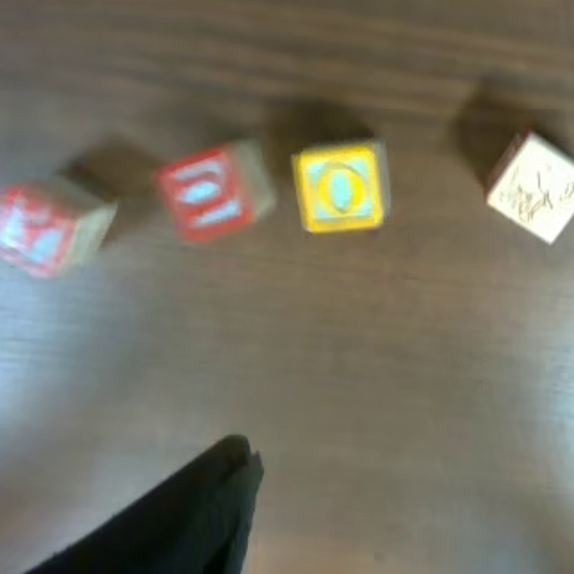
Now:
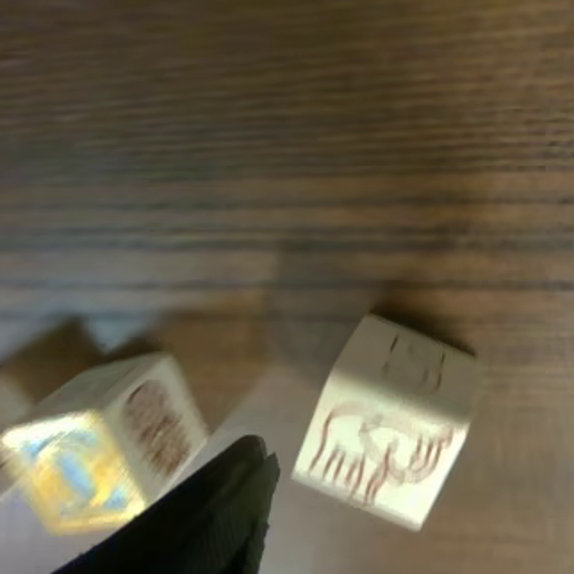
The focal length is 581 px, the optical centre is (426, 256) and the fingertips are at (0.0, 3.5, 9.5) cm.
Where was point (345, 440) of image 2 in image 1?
[524, 182]
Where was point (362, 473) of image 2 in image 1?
[529, 202]
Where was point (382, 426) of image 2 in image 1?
[549, 174]
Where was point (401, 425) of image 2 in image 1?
[560, 174]
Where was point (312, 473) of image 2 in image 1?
[501, 201]
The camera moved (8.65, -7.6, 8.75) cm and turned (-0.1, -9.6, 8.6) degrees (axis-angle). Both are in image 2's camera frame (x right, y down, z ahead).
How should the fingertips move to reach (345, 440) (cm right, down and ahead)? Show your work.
Match in image 1: (524, 182)
Lens distortion: small
Corrected for the turn = (524, 182) rotated by (0.1, 9.6, -8.6) degrees = (615, 156)
Parallax in y = 156 - 440 = -284 px
Pixels from centre = 156 - 256 = -100 px
Depth = (focal length · move down - pixels from centre · move ahead) / parallax = (581 · (-7.6) - (-100) · 8.75) / (-284) = (-4415.6 - (-875)) / (-284) = -3540.6 / (-284) = 12.5 cm
Right of the camera = (x - centre x) · depth / focal length = (345 - 426) · 12.5 / 581 = -1.7 cm
Down from the camera = (y - centre y) · depth / focal length = (440 - 256) · 12.5 / 581 = 4.0 cm
Offset = (right, down, depth) - fingertips = (-1.7, 4.0, 12.5) - (0.0, 3.5, 9.5) = (-1.7, 0.5, 3.0) cm
Between the fingers? no
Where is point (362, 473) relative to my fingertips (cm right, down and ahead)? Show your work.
Match in image 1: (529, 202)
Lens distortion: small
Corrected for the turn = (529, 202) rotated by (0.1, 9.6, -8.6) degrees = (623, 176)
Parallax in y = 176 - 473 = -297 px
Pixels from centre = 176 - 256 = -80 px
Depth = (focal length · move down - pixels from centre · move ahead) / parallax = (581 · (-7.6) - (-80) · 8.75) / (-297) = (-4415.6 - (-700)) / (-297) = -3715.6 / (-297) = 12.5 cm
Right of the camera = (x - centre x) · depth / focal length = (362 - 426) · 12.5 / 581 = -1.4 cm
Down from the camera = (y - centre y) · depth / focal length = (473 - 256) · 12.5 / 581 = 4.7 cm
Offset = (right, down, depth) - fingertips = (-1.4, 4.7, 12.5) - (0.0, 3.5, 9.5) = (-1.4, 1.2, 3.0) cm
Between the fingers? no
